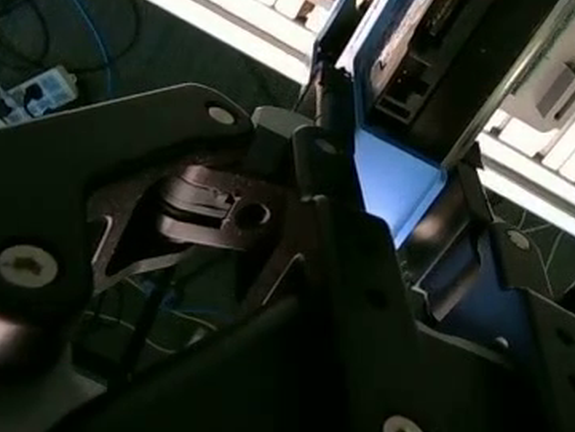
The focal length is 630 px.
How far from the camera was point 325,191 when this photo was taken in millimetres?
102

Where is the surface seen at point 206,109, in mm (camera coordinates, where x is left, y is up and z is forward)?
(14, 18, 109)

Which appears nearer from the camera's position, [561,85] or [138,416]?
[138,416]

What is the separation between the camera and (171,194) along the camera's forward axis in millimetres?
105

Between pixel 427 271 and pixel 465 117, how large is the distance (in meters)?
0.03

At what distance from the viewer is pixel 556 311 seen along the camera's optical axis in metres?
0.10

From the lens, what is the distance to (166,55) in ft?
4.25

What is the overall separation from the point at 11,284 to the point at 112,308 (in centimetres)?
163.9

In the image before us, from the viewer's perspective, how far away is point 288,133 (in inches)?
4.72

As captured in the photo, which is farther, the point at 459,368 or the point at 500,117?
the point at 500,117

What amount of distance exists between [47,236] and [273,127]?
0.05m

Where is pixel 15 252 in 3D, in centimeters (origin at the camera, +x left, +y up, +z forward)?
(2.9, -0.4, 7.2)

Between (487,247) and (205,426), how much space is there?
0.07m

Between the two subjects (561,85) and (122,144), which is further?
(561,85)

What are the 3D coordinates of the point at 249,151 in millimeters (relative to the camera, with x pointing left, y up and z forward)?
(6, 11, 112)

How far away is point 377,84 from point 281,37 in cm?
29.7

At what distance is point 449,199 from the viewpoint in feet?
0.44

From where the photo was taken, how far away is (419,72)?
0.435 feet

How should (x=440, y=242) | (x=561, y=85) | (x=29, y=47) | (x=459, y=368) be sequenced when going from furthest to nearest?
(x=29, y=47) > (x=561, y=85) > (x=440, y=242) > (x=459, y=368)

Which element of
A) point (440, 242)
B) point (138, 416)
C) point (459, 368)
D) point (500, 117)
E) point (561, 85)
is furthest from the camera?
point (500, 117)

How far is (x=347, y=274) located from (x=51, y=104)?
1.39 m

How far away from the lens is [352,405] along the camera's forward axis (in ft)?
0.22

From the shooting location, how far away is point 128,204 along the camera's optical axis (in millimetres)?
96
